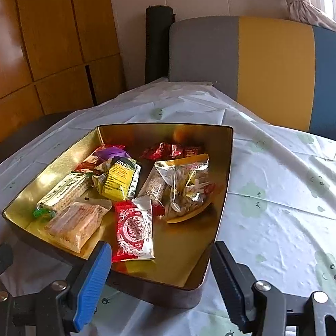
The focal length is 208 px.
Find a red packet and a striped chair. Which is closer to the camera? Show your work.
Red packet: at (134, 229), depth ~ 21.9 cm
Striped chair: at (273, 67), depth ~ 72.4 cm
Compare the depths: 21.9 < 72.4
Answer: red packet
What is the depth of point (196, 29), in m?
0.821
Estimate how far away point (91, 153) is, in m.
0.402
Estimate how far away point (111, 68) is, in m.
1.262
